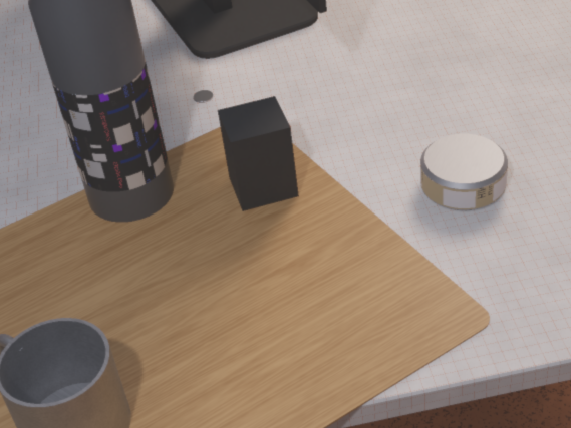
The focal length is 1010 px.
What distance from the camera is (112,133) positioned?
940 millimetres

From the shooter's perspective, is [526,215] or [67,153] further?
[67,153]

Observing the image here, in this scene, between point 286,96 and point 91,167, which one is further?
point 286,96

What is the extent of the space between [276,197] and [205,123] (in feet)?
0.543

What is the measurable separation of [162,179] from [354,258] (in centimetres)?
21.2

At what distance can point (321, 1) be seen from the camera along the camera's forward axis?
101.1cm

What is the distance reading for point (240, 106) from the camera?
3.248 feet

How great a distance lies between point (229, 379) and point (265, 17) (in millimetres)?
564

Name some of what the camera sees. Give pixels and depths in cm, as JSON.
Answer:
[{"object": "mug", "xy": [58, 375], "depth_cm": 84.7}, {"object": "block", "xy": [259, 152], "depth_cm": 96.6}, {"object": "can", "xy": [464, 171], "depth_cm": 96.9}]

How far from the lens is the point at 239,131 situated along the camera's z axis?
960 millimetres

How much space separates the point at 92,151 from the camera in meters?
0.956

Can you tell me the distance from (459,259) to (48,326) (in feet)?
1.225

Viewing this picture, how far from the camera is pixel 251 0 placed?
1297 mm

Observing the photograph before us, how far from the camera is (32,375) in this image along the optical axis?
0.827 meters

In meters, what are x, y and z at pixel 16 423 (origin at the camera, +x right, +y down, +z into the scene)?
(-0.206, 0.161, 0.780)

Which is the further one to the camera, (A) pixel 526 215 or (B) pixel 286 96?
(B) pixel 286 96

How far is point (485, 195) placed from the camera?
0.966m

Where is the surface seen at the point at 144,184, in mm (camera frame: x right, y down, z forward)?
(-138, -28, 990)
